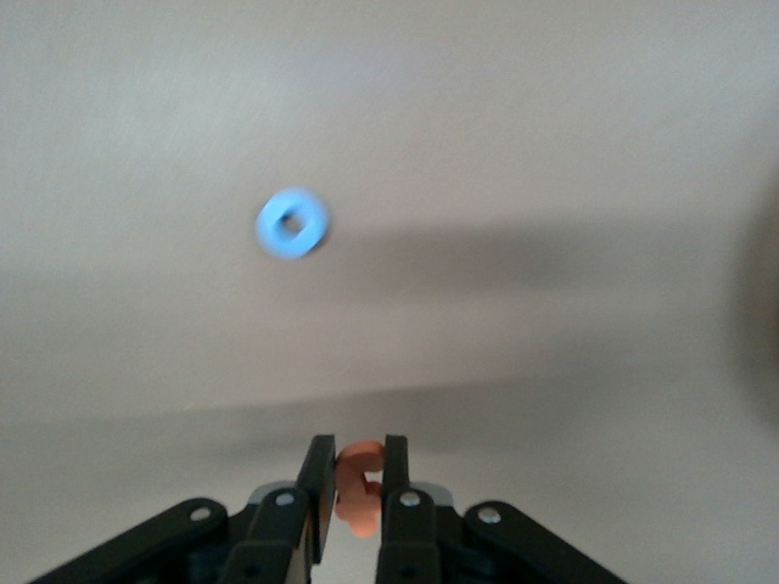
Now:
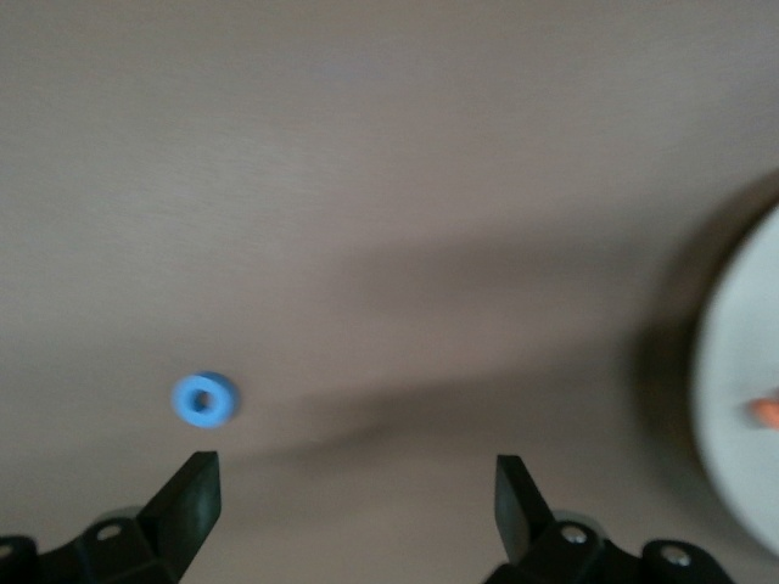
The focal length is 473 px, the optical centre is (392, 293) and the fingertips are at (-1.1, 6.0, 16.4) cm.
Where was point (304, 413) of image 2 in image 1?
[392, 246]
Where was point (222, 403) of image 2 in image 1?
[311, 226]
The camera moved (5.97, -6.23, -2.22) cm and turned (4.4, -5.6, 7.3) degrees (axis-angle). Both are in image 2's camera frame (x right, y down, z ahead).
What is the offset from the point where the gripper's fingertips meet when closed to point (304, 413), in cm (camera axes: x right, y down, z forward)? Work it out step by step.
Match in image 1: (392, 246)
Lens distortion: small
Corrected for the turn = (392, 246) rotated by (-4.4, 5.6, -7.3) degrees = (434, 280)
Shift in y = 280 − 413 = -133 px
Pixels from centre = 280 − 293 = -13 px
Depth = (focal length × move down − pixels from centre × move ahead) / shift = (473 × (-6.23) − (-13) × (-2.22)) / (-133) = (-2946.79 − 28.86) / (-133) = -2975.65 / (-133) = 22.4 cm
Right of the camera = (x − centre x) × depth / focal length = (304 − 392) × 22.4 / 473 = -4.2 cm
Down from the camera = (y − centre y) × depth / focal length = (413 − 293) × 22.4 / 473 = 5.7 cm
From the fingertips = (right, down, depth) − fingertips = (-4.2, 5.7, 22.4) − (-1.1, 6.0, 16.4) = (-3.1, -0.3, 6.0) cm
If I closed now, would that point be between the fingertips? no
